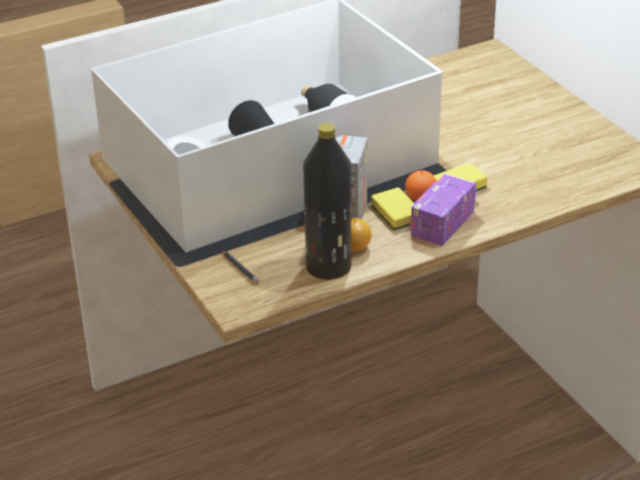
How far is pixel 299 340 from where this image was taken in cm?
378.9

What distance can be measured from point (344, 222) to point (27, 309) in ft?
5.32

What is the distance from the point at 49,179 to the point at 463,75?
152.9 cm

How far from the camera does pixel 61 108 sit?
3142 mm

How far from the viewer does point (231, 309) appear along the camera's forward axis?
256.4 cm

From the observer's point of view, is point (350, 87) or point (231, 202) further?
point (350, 87)

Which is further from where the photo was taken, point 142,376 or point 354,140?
point 142,376

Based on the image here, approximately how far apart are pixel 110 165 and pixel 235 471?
88.0 centimetres

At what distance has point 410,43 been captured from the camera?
353.7cm

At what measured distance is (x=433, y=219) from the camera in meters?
2.69

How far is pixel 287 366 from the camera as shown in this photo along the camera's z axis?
12.150ft

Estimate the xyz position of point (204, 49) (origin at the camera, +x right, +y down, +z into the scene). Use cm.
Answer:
(-24.8, -40.8, 297.7)

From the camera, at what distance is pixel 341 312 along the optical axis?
3.88 m

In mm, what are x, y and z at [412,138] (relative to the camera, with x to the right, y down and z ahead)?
(192, -210, 2877)

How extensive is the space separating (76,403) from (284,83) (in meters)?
1.06

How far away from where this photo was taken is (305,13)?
3071 mm

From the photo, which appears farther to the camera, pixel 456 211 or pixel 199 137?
pixel 199 137
